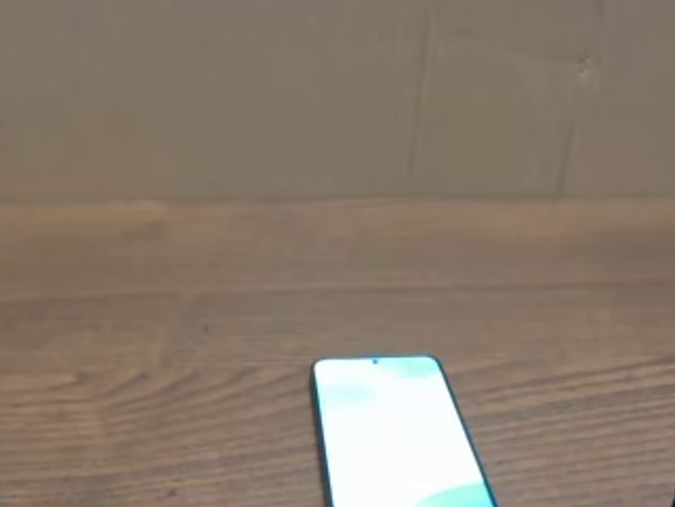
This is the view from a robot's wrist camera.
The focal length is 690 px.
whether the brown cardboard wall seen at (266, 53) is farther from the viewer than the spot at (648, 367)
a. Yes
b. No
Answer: a
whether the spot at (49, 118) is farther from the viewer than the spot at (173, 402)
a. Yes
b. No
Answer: a
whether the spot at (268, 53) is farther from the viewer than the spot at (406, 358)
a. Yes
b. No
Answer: a
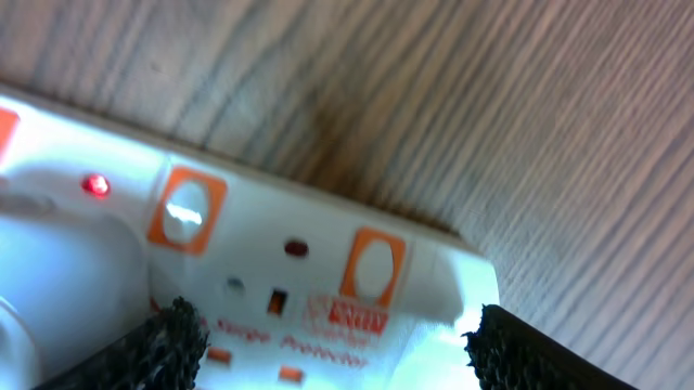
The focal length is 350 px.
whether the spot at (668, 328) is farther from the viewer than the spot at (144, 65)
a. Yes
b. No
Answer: a
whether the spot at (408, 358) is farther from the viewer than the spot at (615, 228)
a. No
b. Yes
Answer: a
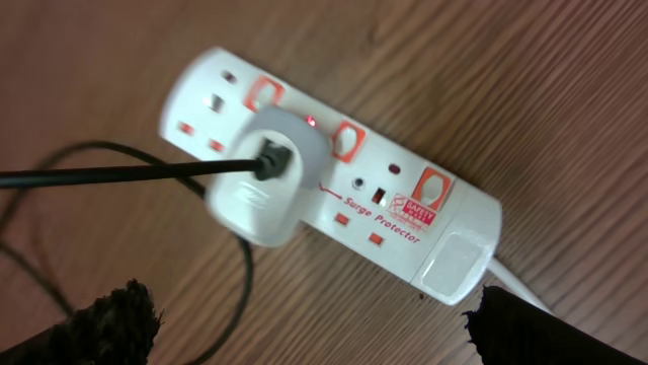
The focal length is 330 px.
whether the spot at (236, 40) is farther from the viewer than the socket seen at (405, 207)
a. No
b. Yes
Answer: b
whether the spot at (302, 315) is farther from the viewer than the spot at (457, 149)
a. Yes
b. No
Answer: a
